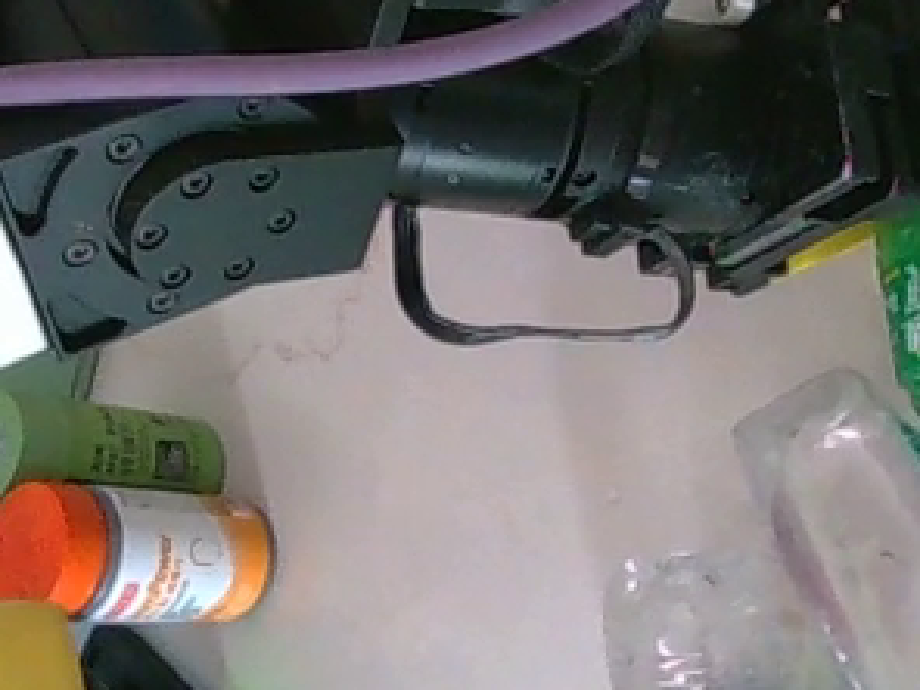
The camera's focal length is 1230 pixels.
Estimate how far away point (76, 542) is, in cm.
44.8
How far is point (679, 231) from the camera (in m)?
0.320
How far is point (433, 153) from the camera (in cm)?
26.9
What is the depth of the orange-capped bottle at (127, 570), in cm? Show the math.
Actual span ≈ 5.0 cm
Opposite edges: (123, 622), (135, 489)
Span in pixels = √((135 − 123)² + (622 − 489)²) = 134 px
Distance = focal length × actual span ÷ span in pixels = 1230 × 5.0 ÷ 134 = 45.9 cm
